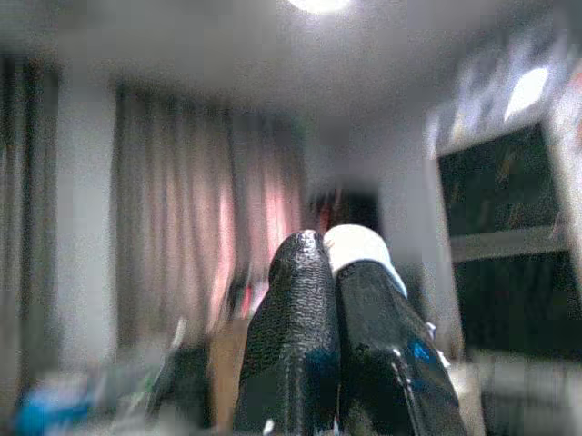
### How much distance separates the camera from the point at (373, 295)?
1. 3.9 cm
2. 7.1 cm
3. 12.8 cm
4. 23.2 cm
2.

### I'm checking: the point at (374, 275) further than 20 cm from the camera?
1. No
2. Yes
1.

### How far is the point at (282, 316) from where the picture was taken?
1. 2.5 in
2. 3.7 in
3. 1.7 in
1.

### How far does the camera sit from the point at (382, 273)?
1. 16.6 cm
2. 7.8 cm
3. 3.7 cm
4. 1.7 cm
2.

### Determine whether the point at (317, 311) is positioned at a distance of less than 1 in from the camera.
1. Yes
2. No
2.

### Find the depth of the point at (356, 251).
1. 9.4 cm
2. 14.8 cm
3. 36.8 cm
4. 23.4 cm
1.

